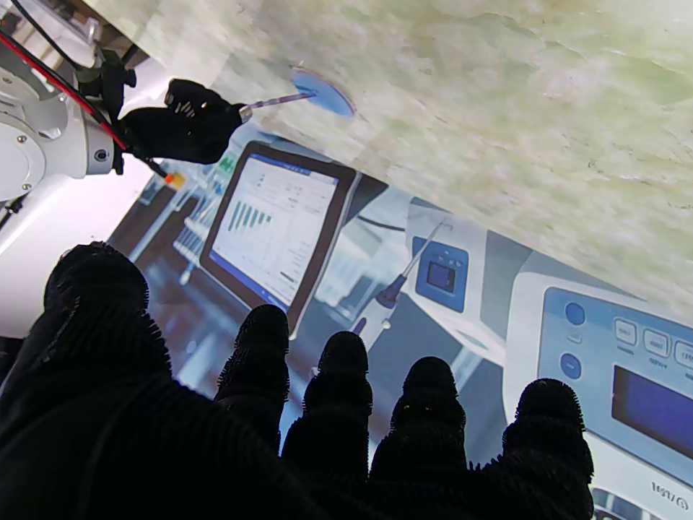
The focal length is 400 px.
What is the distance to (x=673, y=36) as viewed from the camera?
0.164 meters

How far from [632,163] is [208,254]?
88.2cm

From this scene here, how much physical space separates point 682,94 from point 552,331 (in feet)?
1.460

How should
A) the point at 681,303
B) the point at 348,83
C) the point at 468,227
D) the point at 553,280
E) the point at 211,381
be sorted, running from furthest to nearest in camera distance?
the point at 211,381, the point at 468,227, the point at 553,280, the point at 681,303, the point at 348,83

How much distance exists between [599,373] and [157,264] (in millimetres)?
993

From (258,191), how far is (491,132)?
72.5 centimetres

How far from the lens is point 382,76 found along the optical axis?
33.9cm

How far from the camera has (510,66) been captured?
237 millimetres

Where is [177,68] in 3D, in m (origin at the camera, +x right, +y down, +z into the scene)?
(-0.355, -0.399, 0.797)

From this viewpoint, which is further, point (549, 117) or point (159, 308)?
point (159, 308)

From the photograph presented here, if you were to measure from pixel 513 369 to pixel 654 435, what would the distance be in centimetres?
16.3

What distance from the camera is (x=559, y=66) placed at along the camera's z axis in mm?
217

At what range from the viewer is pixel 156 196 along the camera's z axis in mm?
1160

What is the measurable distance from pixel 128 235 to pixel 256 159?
481 mm

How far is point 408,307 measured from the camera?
687 millimetres

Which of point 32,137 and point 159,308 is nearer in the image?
point 32,137

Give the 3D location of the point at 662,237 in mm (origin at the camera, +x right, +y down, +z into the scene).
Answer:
(257, -19, 340)

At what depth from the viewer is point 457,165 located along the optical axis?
0.446 meters

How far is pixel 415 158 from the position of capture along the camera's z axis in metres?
0.498

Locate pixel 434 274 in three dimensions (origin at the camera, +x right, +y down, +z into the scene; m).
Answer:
(0.148, 0.025, 0.689)

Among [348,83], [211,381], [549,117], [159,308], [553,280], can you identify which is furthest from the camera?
[159,308]

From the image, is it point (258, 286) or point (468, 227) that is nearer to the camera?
point (468, 227)

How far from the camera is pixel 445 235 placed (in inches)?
27.85
